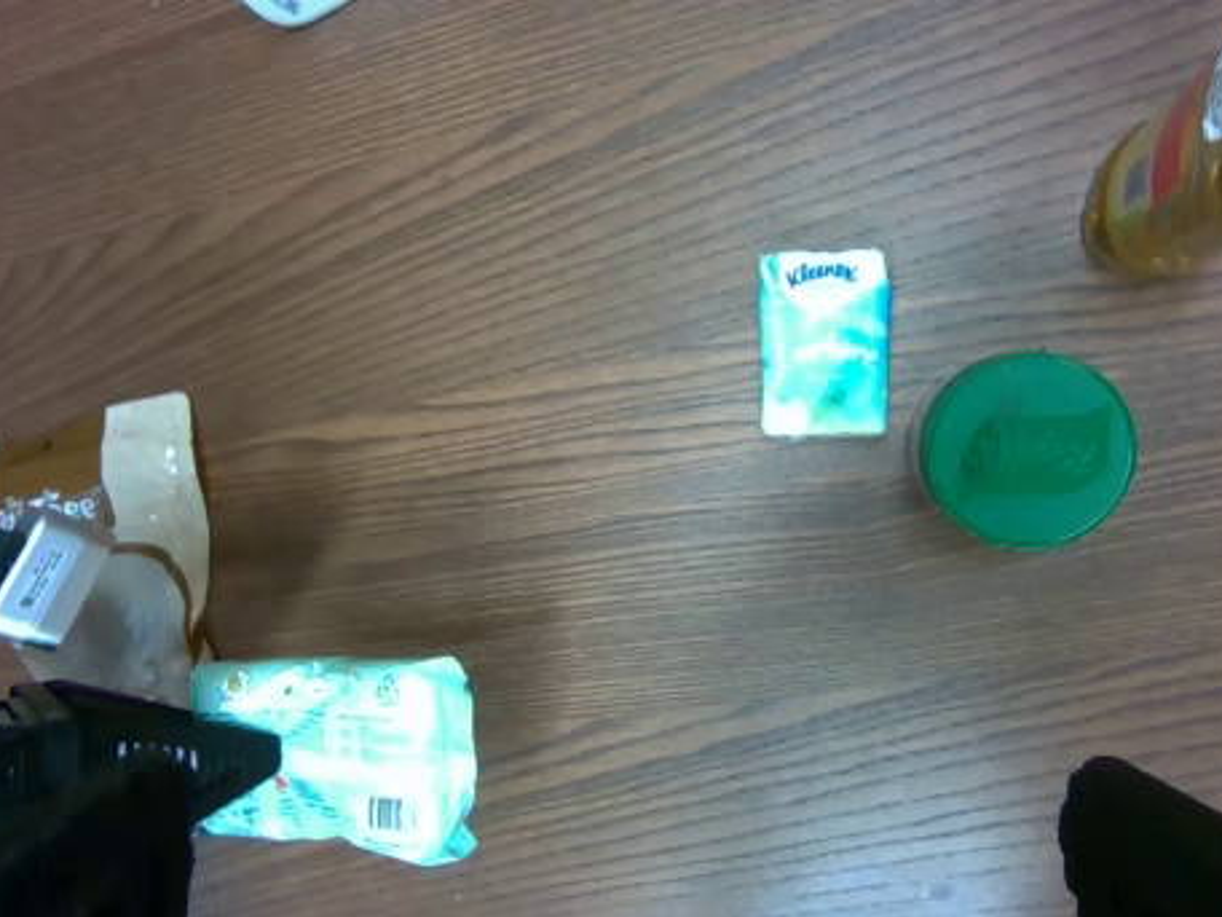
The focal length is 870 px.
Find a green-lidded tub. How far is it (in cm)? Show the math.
Position in the image: (1025, 446)
Edge pixels: (948, 519), (1108, 379)
Size in pixels = √((1108 − 948)² + (519 − 379)²) = 213 px
True size ≈ 6.7 cm
Distance = focal length × true size / size in pixels = 870 × 6.7 / 213 = 27.4 cm
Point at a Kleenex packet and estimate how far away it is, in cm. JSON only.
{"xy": [824, 341], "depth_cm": 35.0}
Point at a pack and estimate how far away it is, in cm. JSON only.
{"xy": [349, 760], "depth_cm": 32.4}
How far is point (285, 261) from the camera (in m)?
0.431
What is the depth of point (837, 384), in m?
0.350
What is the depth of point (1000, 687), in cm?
37.0
